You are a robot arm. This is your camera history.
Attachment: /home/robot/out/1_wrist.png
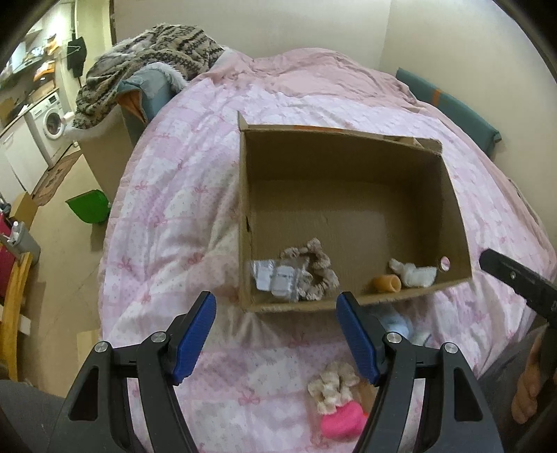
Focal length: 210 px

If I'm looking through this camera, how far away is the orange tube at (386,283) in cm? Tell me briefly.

About 23.6 centimeters.

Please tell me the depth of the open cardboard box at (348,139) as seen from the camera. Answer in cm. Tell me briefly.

I'd say 22.4 centimeters.

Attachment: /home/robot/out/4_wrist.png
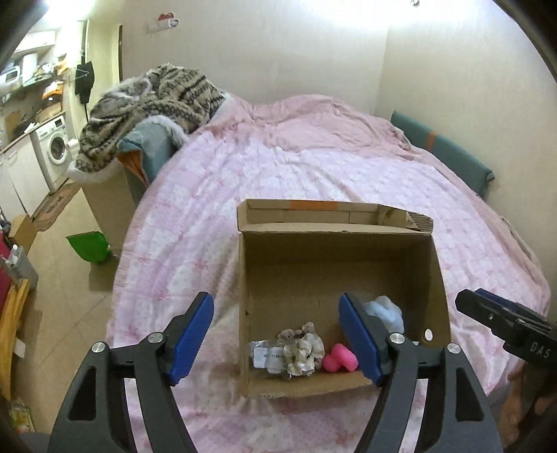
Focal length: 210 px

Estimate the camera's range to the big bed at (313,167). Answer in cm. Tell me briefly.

It's 72.5 centimeters away.

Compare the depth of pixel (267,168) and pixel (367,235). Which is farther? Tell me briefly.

Pixel (267,168) is further.

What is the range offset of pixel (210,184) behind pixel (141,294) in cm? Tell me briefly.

Pixel (210,184) is farther by 22.9 centimeters.

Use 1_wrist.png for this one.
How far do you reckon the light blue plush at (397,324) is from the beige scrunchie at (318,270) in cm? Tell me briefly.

The distance is about 12.0 centimeters.

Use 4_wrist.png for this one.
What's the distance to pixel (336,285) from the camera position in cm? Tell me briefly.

Somewhere near 33.0 centimeters.

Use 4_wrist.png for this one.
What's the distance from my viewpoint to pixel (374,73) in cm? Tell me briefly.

Roughly 129.7 centimeters.

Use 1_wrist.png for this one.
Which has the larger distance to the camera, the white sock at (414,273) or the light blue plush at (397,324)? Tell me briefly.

The more distant is the white sock.

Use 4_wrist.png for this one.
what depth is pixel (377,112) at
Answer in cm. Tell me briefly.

Approximately 151.4 centimeters.

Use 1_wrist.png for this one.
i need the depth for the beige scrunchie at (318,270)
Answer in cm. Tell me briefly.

Roughly 26.7 centimeters.

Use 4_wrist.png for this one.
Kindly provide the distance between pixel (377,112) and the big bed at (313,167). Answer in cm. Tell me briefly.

The distance is about 140.2 centimeters.

